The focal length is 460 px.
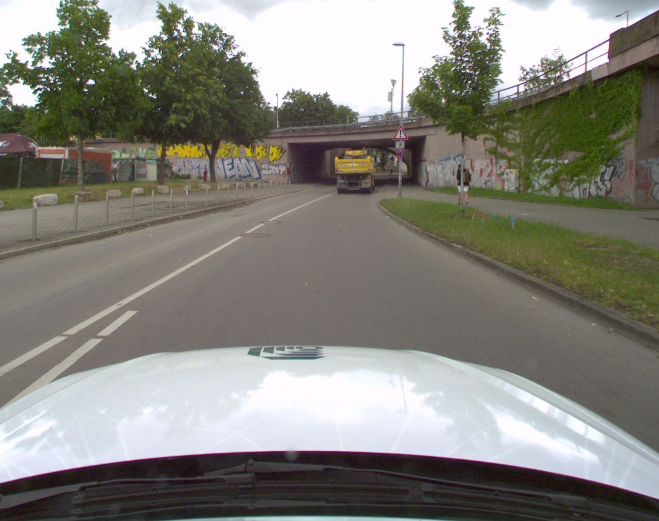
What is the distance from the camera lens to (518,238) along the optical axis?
29.3ft

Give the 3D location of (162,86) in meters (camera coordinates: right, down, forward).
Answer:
(-11.43, -11.45, 28.65)

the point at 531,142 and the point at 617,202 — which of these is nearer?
the point at 617,202

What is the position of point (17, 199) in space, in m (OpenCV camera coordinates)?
(-12.61, -2.29, 17.06)

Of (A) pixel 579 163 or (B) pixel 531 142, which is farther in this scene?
(B) pixel 531 142

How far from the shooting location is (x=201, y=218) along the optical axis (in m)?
15.9

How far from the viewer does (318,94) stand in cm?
7487

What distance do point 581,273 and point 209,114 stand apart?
27.2 meters

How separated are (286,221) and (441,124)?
19.5ft

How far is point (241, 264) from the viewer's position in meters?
7.79

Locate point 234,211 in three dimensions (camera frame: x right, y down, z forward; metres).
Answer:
(-4.03, -1.98, 18.78)

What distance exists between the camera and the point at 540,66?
71.9 m

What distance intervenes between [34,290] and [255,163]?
46.5 m

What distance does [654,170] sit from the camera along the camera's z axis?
1939cm

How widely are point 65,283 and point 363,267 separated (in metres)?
4.57

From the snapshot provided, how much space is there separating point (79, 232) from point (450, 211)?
11.1m

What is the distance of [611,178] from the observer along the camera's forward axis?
69.1 ft

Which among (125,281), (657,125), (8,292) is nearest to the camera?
(8,292)

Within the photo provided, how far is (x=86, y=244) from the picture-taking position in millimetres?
9718

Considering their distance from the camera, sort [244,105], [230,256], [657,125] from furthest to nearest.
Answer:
[244,105] → [657,125] → [230,256]

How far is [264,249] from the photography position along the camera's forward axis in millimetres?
9438

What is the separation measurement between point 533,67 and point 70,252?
3071 inches

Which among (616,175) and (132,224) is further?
(616,175)
